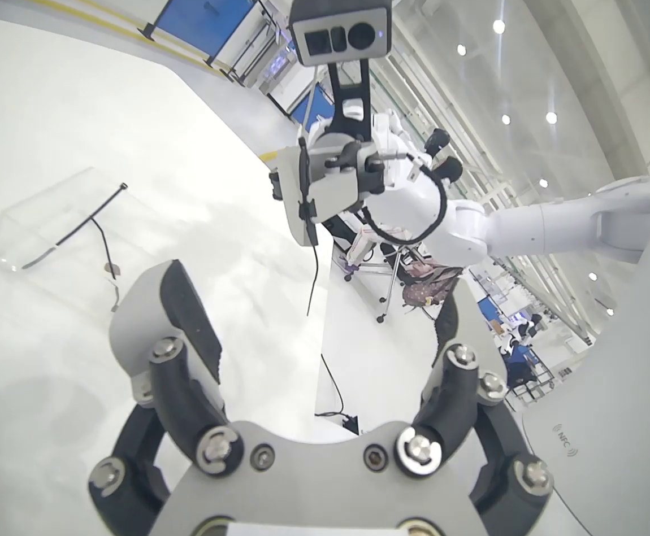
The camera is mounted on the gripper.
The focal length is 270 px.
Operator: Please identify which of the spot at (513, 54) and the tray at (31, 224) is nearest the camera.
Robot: the tray at (31, 224)
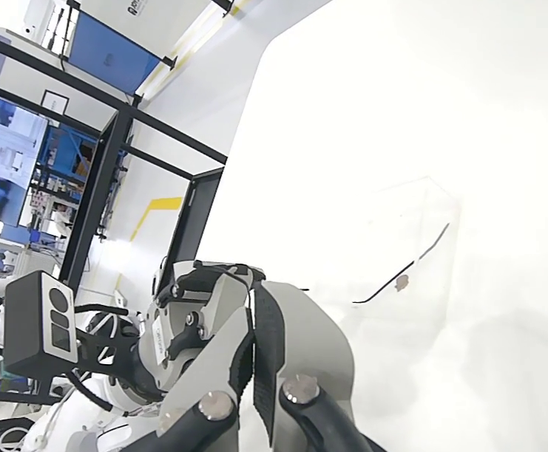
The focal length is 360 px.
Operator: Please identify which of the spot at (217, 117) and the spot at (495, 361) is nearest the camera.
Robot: the spot at (495, 361)
